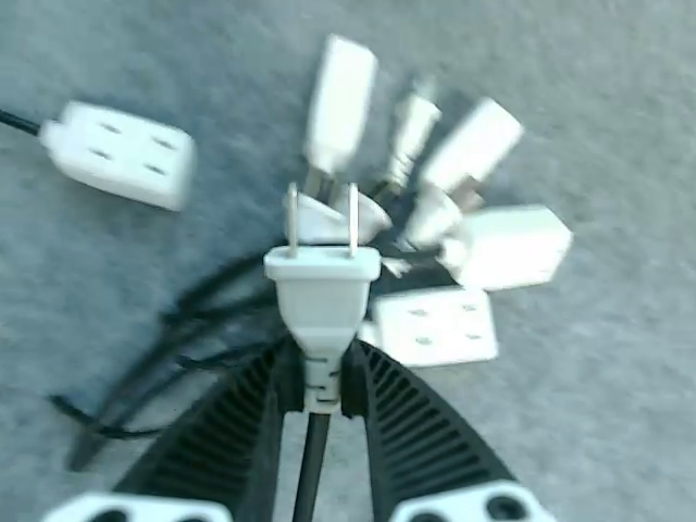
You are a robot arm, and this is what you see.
- At what distance from the camera does the white plug located at (323,285) appear? A rough figure will do.
- approximately 11 centimetres
- What's the z-distance of point (238,246) from the camera? A rough figure will do.
- approximately 22 centimetres
- Let me know whether point (506,507) is farther from the camera than 20 centimetres.
- no
- Which of point (161,149) or point (435,20) is the shorter distance from the camera?
- point (161,149)
- Give the 3D distance separating point (253,339) and the white plug located at (323,285). A rough figure will do.
- approximately 11 centimetres
- Give me the direct distance from point (506,507) to point (435,20). A rough figure will do.
- approximately 23 centimetres
